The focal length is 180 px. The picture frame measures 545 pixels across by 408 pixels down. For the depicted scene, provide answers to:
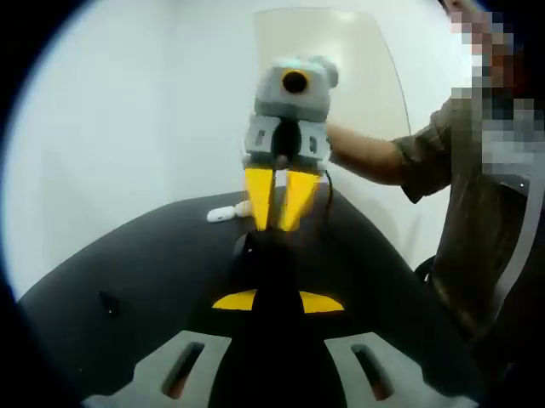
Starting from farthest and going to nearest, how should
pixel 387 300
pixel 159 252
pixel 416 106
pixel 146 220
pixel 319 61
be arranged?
1. pixel 416 106
2. pixel 146 220
3. pixel 159 252
4. pixel 319 61
5. pixel 387 300

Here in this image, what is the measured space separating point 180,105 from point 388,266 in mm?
860

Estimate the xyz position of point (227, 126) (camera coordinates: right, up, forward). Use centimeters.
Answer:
(-20.0, 32.4, 62.9)

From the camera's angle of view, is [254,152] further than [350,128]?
No

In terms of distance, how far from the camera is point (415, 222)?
67.0 cm

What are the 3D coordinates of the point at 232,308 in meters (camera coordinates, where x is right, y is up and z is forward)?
(-0.024, -0.050, 0.080)

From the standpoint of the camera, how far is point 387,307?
0.317 feet

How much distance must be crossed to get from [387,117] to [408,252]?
641mm

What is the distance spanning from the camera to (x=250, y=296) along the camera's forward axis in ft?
0.306

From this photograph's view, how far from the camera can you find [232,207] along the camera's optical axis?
367mm

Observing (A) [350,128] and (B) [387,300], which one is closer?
(B) [387,300]

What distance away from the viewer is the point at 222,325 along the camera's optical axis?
0.065m

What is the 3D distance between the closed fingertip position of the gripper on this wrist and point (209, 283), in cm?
7.4

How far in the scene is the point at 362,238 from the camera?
0.204 metres

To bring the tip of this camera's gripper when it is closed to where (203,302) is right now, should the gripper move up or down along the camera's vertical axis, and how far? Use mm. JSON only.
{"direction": "down", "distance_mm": 27}

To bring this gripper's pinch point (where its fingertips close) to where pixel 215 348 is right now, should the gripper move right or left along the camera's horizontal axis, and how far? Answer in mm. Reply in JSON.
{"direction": "left", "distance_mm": 22}

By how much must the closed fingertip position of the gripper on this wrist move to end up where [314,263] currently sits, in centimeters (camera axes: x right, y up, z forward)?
(3.8, -0.3, 4.7)

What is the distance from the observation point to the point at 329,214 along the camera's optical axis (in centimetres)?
30.4

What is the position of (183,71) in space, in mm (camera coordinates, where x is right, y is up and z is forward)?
(-429, 619, 544)

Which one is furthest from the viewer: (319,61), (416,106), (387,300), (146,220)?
(416,106)

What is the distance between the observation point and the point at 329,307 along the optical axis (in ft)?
0.267

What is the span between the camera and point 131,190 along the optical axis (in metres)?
0.510

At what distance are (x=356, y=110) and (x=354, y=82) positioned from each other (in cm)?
12.7

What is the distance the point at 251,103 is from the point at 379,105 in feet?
1.684

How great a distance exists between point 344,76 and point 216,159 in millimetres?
619

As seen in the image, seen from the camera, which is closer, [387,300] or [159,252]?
[387,300]

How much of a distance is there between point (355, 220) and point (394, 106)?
2.141 feet
